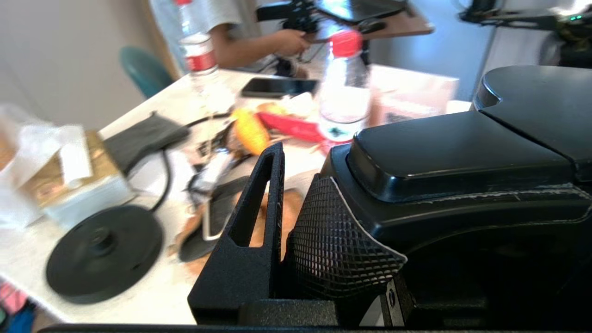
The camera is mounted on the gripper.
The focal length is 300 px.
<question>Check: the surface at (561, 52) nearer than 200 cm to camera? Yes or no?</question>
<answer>Yes.</answer>
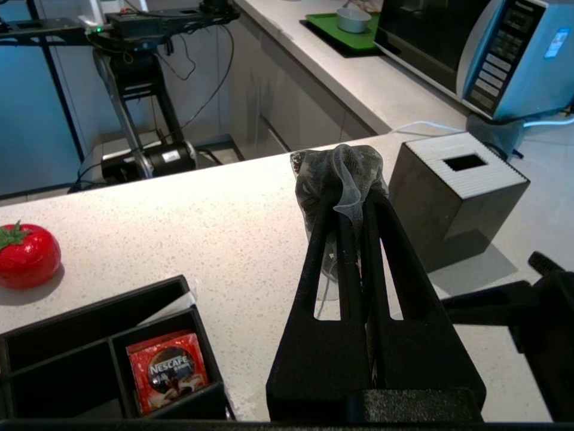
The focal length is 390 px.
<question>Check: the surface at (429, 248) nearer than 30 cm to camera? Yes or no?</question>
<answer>No.</answer>
